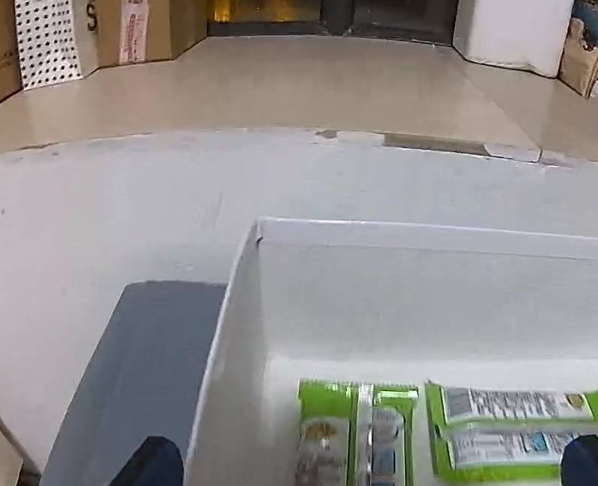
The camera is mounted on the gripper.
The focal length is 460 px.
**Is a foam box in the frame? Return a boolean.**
True

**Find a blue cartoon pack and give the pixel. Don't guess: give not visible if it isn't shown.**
not visible

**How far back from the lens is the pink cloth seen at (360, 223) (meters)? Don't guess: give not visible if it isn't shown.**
not visible

